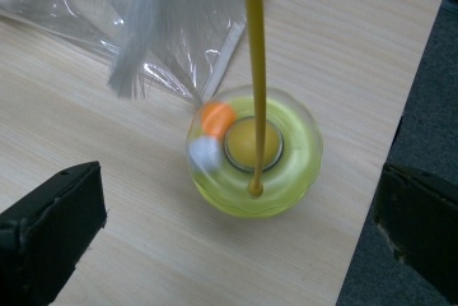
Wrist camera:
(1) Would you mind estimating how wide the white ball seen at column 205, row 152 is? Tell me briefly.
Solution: 21 mm wide.
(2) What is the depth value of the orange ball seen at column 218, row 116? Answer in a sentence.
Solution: Its depth is about 179 mm.
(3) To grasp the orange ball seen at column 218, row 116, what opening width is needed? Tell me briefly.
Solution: 21 mm or so.
